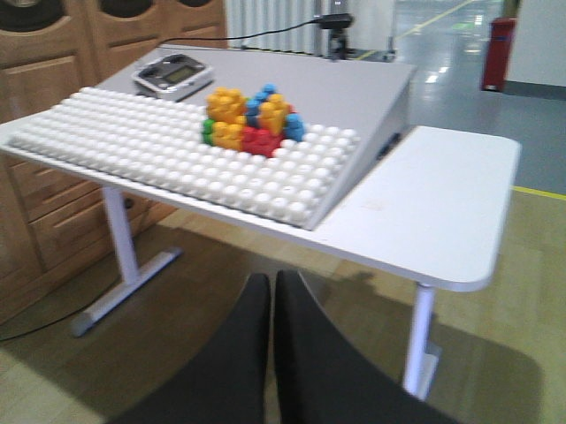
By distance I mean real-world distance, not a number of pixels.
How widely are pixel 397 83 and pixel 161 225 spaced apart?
51.40 inches

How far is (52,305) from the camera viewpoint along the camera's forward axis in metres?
1.508

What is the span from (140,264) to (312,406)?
5.756 ft

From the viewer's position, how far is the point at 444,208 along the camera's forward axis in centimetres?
72.5

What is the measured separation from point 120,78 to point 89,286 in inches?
31.58

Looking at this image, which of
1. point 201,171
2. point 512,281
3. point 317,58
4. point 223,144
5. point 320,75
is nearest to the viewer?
point 201,171

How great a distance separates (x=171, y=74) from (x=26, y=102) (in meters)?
0.561

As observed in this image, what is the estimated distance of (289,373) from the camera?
0.080m

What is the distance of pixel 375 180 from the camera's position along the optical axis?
77.1 centimetres

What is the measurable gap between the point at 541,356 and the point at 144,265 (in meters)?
1.351

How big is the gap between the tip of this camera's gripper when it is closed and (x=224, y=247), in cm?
172.2

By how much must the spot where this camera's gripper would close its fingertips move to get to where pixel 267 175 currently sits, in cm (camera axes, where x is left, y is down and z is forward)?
(0.9, -5.8, 57.6)

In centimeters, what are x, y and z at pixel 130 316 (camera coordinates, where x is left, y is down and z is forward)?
(47.8, 41.6, 147.7)

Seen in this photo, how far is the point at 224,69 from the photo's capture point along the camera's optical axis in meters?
1.152

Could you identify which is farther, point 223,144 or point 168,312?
point 168,312

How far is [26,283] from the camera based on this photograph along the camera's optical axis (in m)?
1.486

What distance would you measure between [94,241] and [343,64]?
121.5cm

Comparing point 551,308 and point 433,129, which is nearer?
point 433,129

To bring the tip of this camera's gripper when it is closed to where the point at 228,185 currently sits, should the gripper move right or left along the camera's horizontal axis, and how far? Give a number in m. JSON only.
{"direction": "left", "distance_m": 0.070}

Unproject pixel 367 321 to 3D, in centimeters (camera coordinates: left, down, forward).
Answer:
(-30.5, 41.5, 142.2)

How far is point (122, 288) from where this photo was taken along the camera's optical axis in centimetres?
154.9

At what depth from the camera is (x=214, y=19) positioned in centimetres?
201.1

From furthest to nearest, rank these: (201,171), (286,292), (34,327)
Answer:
1. (34,327)
2. (201,171)
3. (286,292)

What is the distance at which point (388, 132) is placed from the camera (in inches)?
36.60

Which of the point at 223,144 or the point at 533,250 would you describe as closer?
the point at 223,144

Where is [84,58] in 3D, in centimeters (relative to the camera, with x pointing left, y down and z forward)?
(63.1, -45.0, 147.8)

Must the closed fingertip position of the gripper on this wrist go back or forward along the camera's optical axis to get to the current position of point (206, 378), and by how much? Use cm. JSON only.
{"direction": "back", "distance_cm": 5.0}
